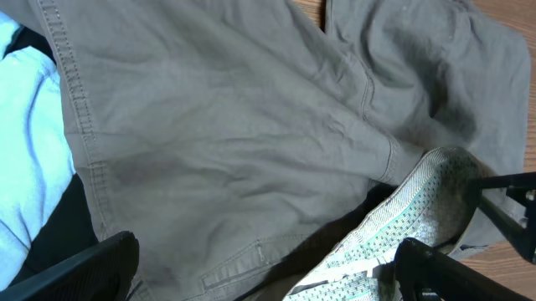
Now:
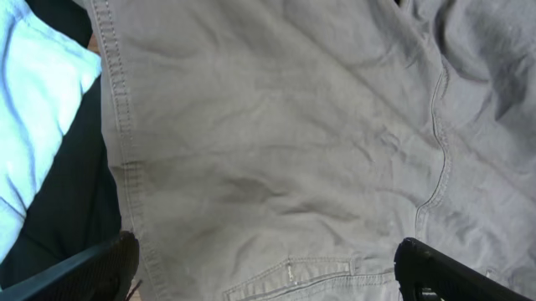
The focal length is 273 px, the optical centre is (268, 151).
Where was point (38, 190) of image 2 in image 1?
[45, 223]
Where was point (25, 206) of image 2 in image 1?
[31, 239]
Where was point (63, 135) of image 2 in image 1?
[72, 175]
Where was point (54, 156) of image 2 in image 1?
[62, 193]
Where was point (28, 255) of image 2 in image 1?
hidden
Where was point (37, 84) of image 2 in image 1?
[55, 130]
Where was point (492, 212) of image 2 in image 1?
hidden
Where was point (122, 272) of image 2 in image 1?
on the gripper
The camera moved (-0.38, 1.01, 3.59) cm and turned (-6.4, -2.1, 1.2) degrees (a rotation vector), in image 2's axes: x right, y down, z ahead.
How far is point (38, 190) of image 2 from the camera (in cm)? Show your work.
Same point in image 1: (45, 223)
Lens distortion: small
With the camera's turn undone = (45, 223) rotated by (6.4, 2.1, -1.2) degrees = (67, 194)
Parallax in x = 67 - 38 = 29 px
Pixels from centre = 67 - 268 = -201 px
Depth = (focal length * move right - pixels from centre * move ahead) / parallax = (273 * (-0.38) - (-201) * 3.59) / 29 = (-103.74 - (-721.59)) / 29 = 617.85 / 29 = 21.3 cm
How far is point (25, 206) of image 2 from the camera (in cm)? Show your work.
Same point in image 1: (31, 239)
Lens distortion: small
With the camera's turn undone = (31, 239) rotated by (6.4, 2.1, -1.2) degrees = (56, 209)
Parallax in x = 56 - 25 = 31 px
Pixels from centre = 56 - 268 = -212 px
Depth = (focal length * move right - pixels from centre * move ahead) / parallax = (273 * (-0.38) - (-212) * 3.59) / 31 = (-103.74 - (-761.08)) / 31 = 657.34 / 31 = 21.2 cm
